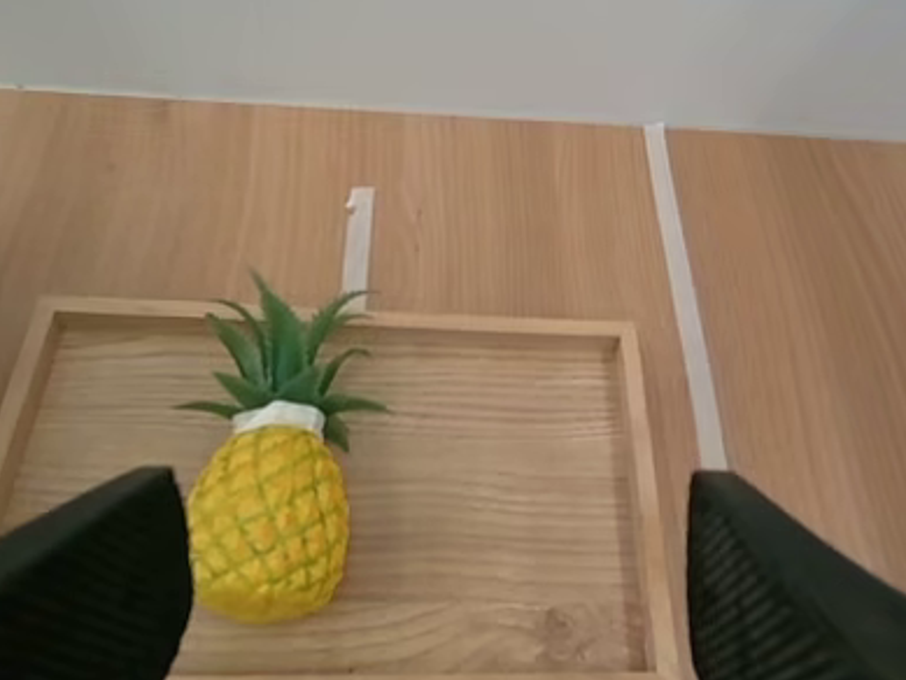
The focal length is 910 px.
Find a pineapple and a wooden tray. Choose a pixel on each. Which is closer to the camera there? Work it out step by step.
Pineapple: at (266, 506), depth: about 29.8 cm
Wooden tray: at (504, 588), depth: about 34.9 cm
Compare the depths: 29.8 < 34.9
Answer: pineapple
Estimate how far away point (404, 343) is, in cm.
40.4
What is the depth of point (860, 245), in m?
0.49
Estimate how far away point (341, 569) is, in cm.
31.5
